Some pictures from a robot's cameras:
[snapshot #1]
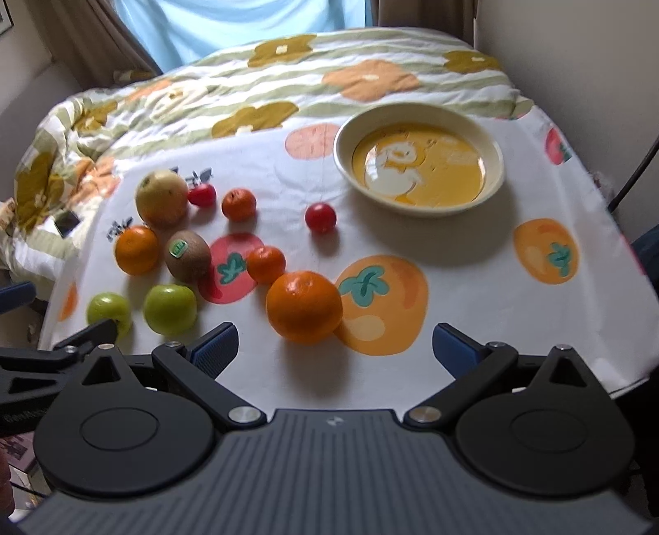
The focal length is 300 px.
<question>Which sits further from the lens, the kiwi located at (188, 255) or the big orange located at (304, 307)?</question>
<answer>the kiwi</answer>
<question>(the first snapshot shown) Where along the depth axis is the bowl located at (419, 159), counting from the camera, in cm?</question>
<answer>35.5 cm</answer>
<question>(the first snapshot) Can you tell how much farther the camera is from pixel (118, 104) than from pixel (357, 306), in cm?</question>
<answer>70.1 cm</answer>
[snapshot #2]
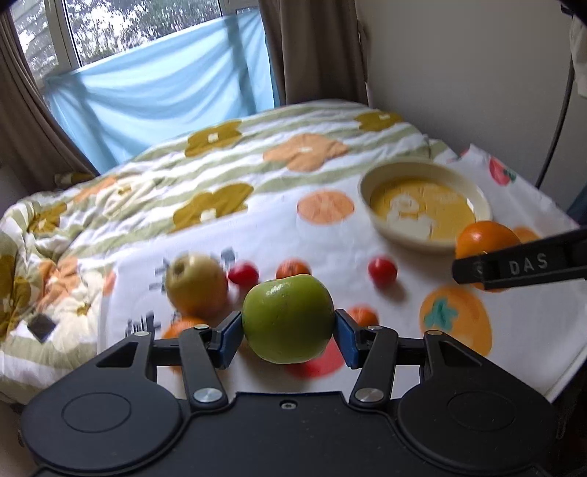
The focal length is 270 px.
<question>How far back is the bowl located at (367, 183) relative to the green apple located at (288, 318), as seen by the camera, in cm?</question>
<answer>26.1 cm</answer>
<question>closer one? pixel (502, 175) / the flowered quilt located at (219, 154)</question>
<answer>pixel (502, 175)</answer>
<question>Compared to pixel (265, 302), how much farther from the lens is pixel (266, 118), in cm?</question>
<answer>101.6 cm</answer>
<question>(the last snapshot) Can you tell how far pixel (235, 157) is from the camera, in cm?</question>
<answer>95.1 cm</answer>
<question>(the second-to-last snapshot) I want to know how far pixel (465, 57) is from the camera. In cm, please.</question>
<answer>87.1 cm</answer>
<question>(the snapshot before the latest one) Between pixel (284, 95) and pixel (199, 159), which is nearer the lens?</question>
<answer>pixel (199, 159)</answer>
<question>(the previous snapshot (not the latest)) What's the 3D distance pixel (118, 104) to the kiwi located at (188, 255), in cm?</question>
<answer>123.0 cm</answer>
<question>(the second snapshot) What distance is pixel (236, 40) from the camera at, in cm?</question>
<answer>116.8 cm</answer>
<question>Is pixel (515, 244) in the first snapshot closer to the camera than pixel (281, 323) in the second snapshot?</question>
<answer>no</answer>
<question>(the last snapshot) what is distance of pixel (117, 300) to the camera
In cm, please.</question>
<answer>33.0 cm</answer>
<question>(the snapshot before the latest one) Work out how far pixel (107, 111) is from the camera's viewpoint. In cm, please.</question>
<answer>94.6 cm</answer>
